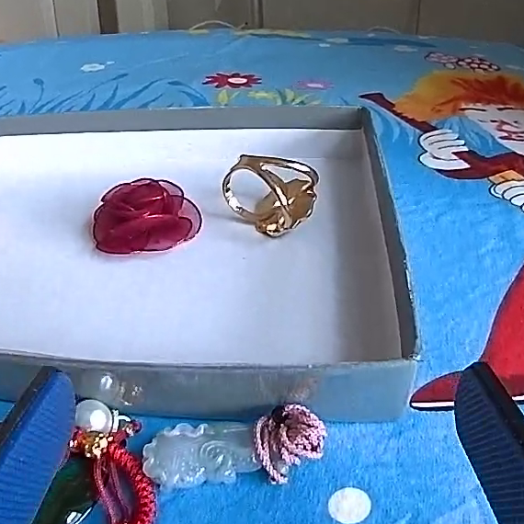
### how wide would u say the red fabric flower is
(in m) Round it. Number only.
0.03

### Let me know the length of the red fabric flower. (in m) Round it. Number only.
0.05

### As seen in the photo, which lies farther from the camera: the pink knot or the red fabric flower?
red fabric flower

